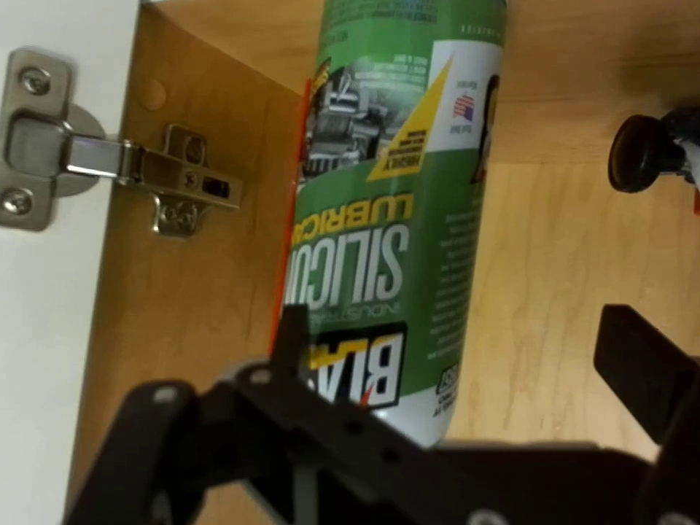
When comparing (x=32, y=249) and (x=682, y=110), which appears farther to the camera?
(x=682, y=110)

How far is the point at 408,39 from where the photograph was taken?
6.53 inches

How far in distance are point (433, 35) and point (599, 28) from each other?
0.257ft

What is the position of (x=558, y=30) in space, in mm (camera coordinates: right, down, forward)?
(80, -90, 207)

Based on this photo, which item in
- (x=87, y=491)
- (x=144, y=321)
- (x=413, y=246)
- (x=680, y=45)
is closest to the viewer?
(x=87, y=491)

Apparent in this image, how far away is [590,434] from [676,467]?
331 millimetres

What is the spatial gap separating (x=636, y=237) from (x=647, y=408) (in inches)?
10.79

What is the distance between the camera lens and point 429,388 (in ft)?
0.547

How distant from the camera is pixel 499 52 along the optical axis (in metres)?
0.180

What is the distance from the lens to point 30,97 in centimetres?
20.2

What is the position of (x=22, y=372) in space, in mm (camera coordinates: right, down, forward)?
(-127, 43, 208)

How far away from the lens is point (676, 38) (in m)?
0.201

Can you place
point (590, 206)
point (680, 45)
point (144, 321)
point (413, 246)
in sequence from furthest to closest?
1. point (590, 206)
2. point (144, 321)
3. point (680, 45)
4. point (413, 246)

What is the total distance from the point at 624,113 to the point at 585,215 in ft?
0.391

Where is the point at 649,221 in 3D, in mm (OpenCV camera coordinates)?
(205, -28, 366)

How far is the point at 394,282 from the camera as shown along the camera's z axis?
0.163m

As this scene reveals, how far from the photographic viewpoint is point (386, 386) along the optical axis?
16.2 centimetres

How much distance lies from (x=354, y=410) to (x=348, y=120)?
103 millimetres

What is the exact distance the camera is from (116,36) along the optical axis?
0.223 metres

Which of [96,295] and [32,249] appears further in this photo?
[96,295]

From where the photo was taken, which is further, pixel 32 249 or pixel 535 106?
pixel 535 106

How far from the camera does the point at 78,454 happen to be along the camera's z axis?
227mm
